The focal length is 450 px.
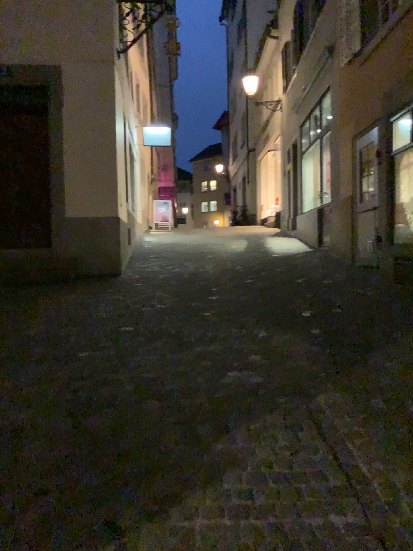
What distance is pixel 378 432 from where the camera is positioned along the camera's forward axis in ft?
8.00

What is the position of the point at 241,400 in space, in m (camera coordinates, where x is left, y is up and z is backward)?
(-0.22, -0.81, -2.82)

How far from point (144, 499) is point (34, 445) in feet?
2.32

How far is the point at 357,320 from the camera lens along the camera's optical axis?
4.42m

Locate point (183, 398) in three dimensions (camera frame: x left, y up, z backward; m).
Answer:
(0.14, -0.80, -2.83)

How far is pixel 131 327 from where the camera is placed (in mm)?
4199

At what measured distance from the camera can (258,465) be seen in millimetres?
2148

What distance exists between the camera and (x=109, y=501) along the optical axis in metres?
1.88

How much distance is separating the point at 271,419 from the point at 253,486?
24.7 inches

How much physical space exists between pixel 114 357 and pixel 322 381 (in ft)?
5.08

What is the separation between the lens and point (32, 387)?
2.92m

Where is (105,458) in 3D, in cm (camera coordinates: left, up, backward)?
(48, -91, -218)

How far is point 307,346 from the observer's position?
3.80 m

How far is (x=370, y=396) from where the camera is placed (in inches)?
113

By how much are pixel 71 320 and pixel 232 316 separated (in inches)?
62.7

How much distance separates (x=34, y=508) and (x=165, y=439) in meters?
0.73

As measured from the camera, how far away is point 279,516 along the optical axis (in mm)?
1806
